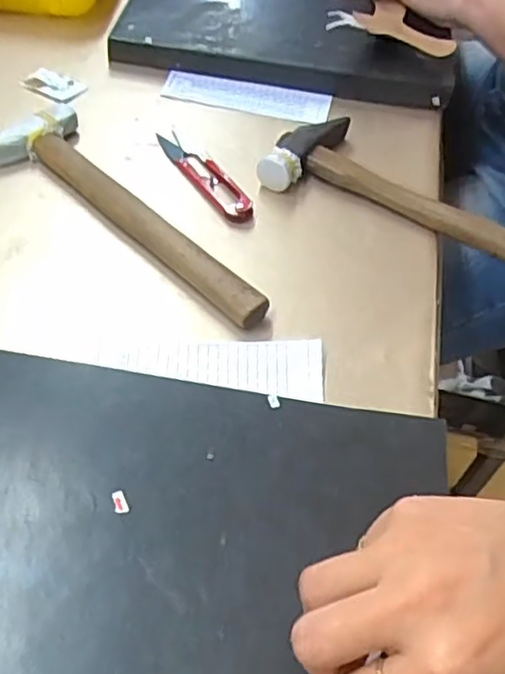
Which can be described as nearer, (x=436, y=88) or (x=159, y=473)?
(x=159, y=473)

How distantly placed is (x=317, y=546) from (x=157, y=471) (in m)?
0.087

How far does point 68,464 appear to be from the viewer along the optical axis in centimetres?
32.8

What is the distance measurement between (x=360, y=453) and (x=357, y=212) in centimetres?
21.2

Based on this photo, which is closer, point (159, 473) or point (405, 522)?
point (405, 522)

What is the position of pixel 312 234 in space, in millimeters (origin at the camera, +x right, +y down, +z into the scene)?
(42, -73, 473)

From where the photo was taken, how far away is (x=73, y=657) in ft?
0.895

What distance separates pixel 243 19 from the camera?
0.599 m

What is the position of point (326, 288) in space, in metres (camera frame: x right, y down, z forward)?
(0.049, -0.032, 0.442)

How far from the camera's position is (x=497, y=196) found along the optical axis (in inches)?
26.28

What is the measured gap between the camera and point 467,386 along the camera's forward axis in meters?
1.040

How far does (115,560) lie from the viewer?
0.992 feet

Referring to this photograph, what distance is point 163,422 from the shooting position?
13.68 inches

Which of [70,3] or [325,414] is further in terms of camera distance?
[70,3]

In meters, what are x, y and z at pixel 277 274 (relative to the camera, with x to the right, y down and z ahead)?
(0.017, -0.041, 0.442)

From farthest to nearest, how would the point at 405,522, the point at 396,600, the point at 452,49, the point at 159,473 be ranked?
1. the point at 452,49
2. the point at 159,473
3. the point at 405,522
4. the point at 396,600

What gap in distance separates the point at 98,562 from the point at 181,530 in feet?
0.134

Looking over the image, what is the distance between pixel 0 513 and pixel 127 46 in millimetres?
424

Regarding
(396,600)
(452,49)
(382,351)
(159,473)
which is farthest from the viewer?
(452,49)

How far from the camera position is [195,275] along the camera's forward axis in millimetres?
424

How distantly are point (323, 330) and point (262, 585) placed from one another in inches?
6.77

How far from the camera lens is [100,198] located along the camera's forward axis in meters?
0.465

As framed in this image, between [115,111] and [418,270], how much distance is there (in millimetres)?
276
